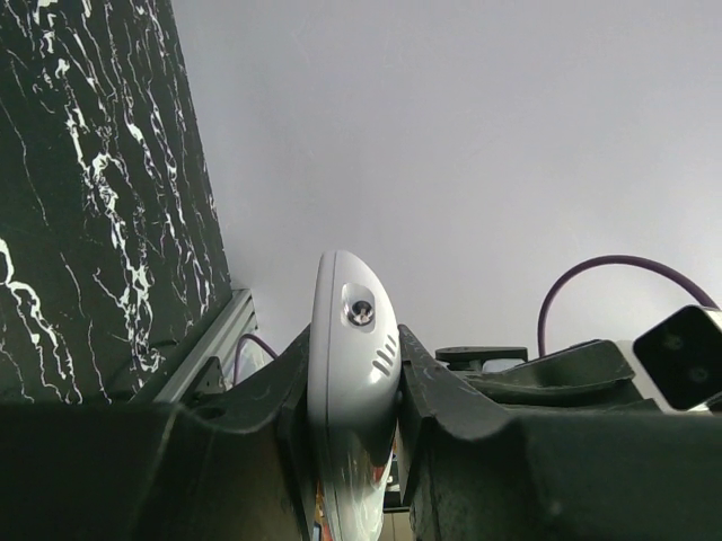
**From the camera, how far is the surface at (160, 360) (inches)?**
roughly 18.1 in

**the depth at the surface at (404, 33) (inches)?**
roughly 25.1 in

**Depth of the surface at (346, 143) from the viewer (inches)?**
roughly 27.3 in

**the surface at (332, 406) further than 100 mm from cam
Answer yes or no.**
no

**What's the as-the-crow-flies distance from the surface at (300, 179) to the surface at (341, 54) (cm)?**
roughly 19.7 cm

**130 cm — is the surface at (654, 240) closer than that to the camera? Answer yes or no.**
yes

